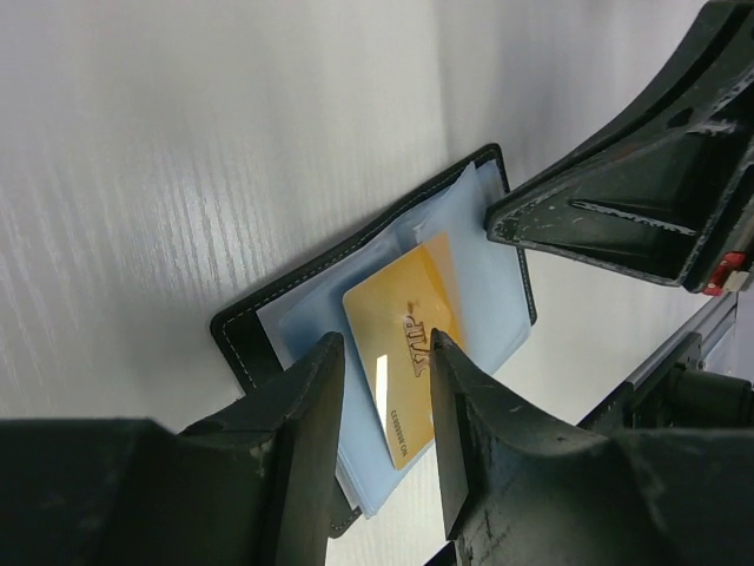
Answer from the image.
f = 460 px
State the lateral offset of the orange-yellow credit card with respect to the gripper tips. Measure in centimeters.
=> right: 0.3 centimetres
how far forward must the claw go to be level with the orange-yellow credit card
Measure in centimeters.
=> ~2.0 centimetres
